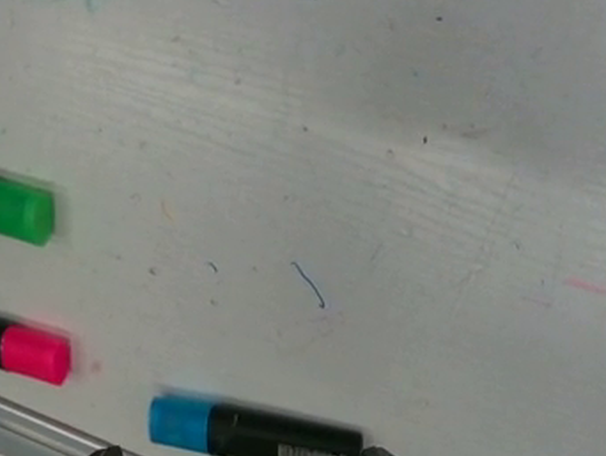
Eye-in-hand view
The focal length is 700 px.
From the viewpoint of this photo, the surface at (284, 297) is 12.0 inches away.
The image puts the surface at (261, 135) at a depth of 11.1 inches.
Between the surface at (6, 440) and the surface at (334, 22), the more distant from the lens is the surface at (6, 440).
Of the surface at (399, 275) and the surface at (126, 322), nearest the camera position is the surface at (399, 275).
In the real scene, the surface at (334, 22) and the surface at (6, 440) are separated by 11.9 inches, point to point.
